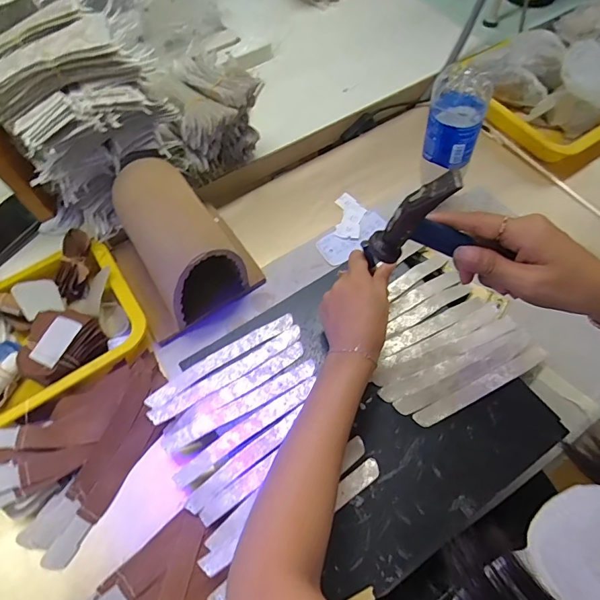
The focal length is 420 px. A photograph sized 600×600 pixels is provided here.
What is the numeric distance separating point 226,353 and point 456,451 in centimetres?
26.9

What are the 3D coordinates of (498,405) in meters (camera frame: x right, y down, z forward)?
(0.210, 0.112, 0.447)

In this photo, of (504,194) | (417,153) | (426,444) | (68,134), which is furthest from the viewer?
(417,153)

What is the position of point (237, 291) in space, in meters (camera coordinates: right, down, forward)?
(-0.086, -0.011, 0.575)

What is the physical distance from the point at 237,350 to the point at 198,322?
102 millimetres

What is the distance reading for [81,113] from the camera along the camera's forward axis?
478 millimetres

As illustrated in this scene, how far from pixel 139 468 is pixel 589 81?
2.755ft

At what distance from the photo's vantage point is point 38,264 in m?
0.579

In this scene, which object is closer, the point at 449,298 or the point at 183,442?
the point at 183,442

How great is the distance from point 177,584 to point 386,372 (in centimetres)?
30.3

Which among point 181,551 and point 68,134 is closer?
point 181,551

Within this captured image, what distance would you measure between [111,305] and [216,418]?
224mm

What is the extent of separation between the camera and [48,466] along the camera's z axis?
45.7cm

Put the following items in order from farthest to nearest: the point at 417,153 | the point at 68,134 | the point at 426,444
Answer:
the point at 417,153
the point at 68,134
the point at 426,444

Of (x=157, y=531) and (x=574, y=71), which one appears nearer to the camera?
(x=157, y=531)

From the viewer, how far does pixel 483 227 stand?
324 millimetres

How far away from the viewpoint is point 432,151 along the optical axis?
1.774 feet

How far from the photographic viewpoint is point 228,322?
1.872 ft

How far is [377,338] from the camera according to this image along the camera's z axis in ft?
1.400

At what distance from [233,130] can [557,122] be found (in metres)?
0.521

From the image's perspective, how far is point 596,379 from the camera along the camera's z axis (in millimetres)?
493

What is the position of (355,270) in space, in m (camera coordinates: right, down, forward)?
(0.061, -0.032, 0.463)

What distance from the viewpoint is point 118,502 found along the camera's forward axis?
469 millimetres
